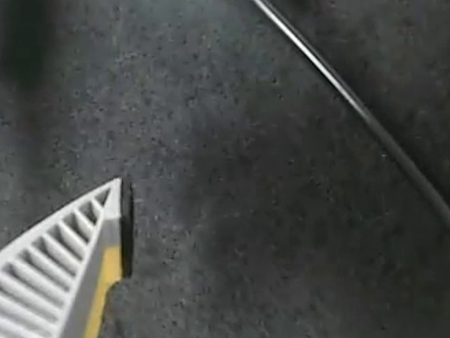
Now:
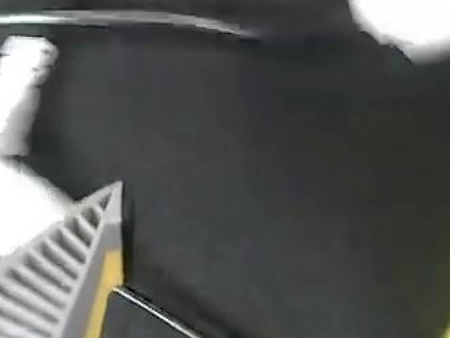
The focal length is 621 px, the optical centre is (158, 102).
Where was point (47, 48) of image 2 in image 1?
out of view
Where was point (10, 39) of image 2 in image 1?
out of view
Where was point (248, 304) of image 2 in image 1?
out of view
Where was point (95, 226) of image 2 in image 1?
on the gripper
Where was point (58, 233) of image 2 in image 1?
on the gripper
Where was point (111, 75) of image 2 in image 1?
out of view
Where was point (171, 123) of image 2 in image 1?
out of view
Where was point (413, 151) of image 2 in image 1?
out of view
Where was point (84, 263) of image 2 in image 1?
on the gripper
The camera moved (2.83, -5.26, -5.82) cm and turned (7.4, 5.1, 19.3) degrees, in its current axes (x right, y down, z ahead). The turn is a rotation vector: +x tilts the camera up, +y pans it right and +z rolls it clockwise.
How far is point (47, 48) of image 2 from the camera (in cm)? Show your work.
In image 1: out of view, so can't triangulate
Estimated depth ~ 20.3 cm
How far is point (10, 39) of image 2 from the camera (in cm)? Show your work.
In image 1: out of view, so can't triangulate
Estimated depth ~ 20.6 cm
